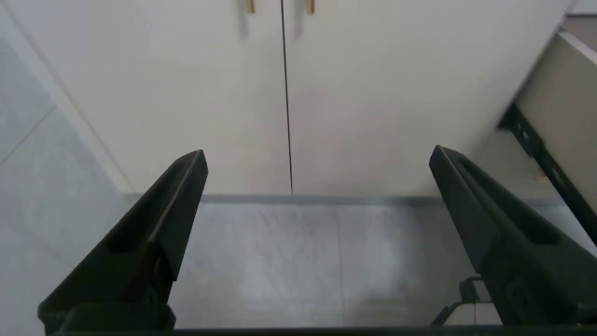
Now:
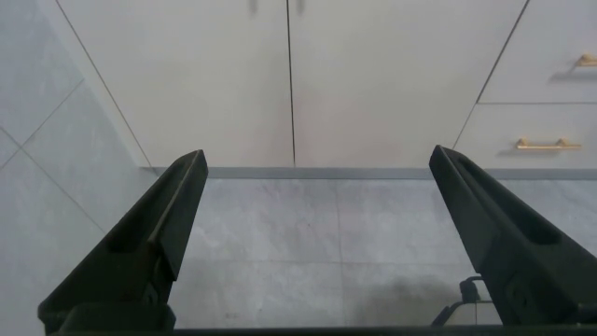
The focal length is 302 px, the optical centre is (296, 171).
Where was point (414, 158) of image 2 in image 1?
[422, 186]
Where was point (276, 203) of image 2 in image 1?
[272, 232]
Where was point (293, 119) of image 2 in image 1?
[290, 147]
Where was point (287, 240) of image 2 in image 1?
[284, 274]
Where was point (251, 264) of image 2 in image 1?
[244, 303]
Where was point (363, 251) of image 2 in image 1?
[366, 288]
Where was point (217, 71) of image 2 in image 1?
[205, 98]
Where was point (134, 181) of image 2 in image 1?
[118, 211]
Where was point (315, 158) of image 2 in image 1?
[315, 186]
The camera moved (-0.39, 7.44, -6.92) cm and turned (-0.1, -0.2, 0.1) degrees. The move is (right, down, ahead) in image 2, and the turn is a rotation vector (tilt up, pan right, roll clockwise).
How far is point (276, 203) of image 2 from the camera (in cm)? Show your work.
Match in image 1: (272, 232)
Lens distortion: small
Without the rotation = (272, 232) rotated by (0.1, 0.2, -0.1) degrees = (273, 231)
Shift in y = 231 − 203 = 28 px
Pixels from centre = 231 − 171 = 60 px
Depth = (focal length × move down − pixels from centre × move ahead) ÷ shift = (302 × 7.44 − 60 × (-6.92)) ÷ 28 = (2246.88 − (-415.2)) ÷ 28 = 2662.08 ÷ 28 = 95.1 cm
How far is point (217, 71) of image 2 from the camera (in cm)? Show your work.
Match in image 1: (205, 98)
Lens distortion: small
Without the rotation = (205, 98) rotated by (0.1, 0.2, -0.1) degrees = (206, 98)
Shift in y = 98 − 71 = 27 px
Pixels from centre = 98 − 171 = -73 px
Depth = (focal length × move down − pixels from centre × move ahead) ÷ shift = (302 × 7.44 − (-73) × (-6.92)) ÷ 27 = (2246.88 − 505.16) ÷ 27 = 1741.72 ÷ 27 = 64.5 cm
